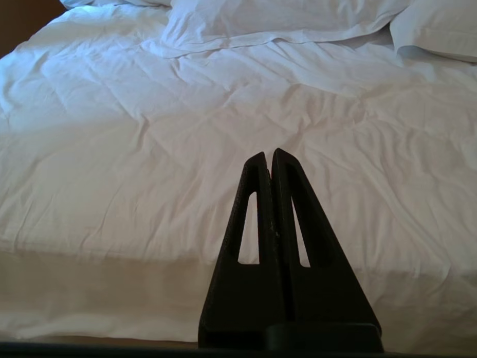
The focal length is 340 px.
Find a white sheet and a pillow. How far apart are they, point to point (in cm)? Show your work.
White sheet: pixel (80, 154), depth ≈ 62.1 cm
Pillow: pixel (240, 16), depth ≈ 93.2 cm
Difference in the image plane ≈ 50.4 cm
Depth difference = 93.2 − 62.1 = 31.1 cm
Distance = √(difference in the image plane² + depth difference²) = √(50.4² + 31.1²) = 59.2 cm
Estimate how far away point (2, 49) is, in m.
1.87
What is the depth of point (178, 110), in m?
0.72
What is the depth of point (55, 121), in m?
0.69
